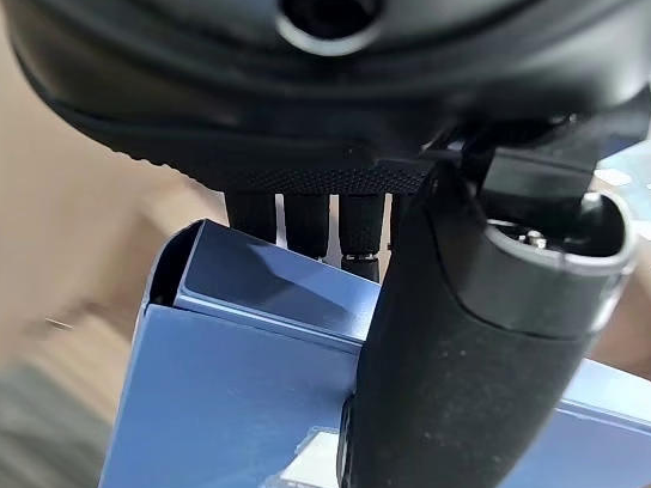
What distance separates the surface at (71, 18) from the camera? Tell me briefly.
45 millimeters from the camera.
Where along the depth axis is the surface at (190, 280), counting from the camera? Tell me briefly.
The camera is 85 millimeters from the surface at (190, 280).
From where this photo was taken, how far away is the surface at (419, 219)? Tell me briefly.
Roughly 61 millimeters.
Between the surface at (342, 304) and the surface at (388, 348), which is further from where the shot was taken? Tell me briefly.
It's the surface at (342, 304).
Depth to the surface at (182, 32), please. Tell me briefly.
The camera is 45 millimeters from the surface at (182, 32).
I'd like the distance from the camera to the surface at (443, 316). Tell me briefly.
It's roughly 56 millimeters from the lens.
What's the distance between the surface at (443, 316) and the surface at (342, 304)? Tell me briefly.
My estimate is 46 millimeters.
